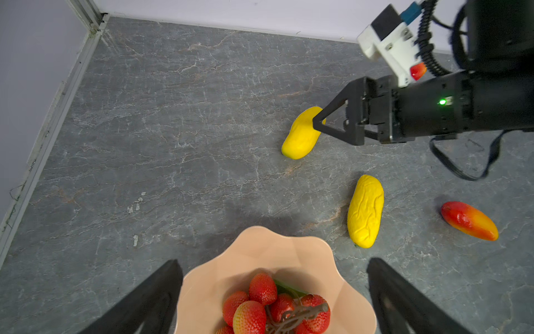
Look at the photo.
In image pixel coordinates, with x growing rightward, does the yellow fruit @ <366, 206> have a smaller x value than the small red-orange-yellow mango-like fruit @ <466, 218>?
yes
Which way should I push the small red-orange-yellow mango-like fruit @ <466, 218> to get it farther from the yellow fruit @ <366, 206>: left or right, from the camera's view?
right
